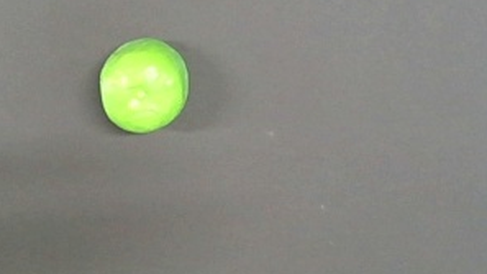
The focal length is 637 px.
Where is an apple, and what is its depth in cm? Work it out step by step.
Pixel: (143, 86)
Endpoints: (136, 39), (151, 132)
Size in the image = sqrt((151 - 136)^2 + (132 - 39)^2) = 94 px
Real size ≈ 7.7 cm
Depth = focal length * real size / size in the image = 637 * 7.7 / 94 = 52.2 cm
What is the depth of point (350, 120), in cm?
57.7
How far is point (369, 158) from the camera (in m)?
0.58
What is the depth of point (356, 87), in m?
0.57
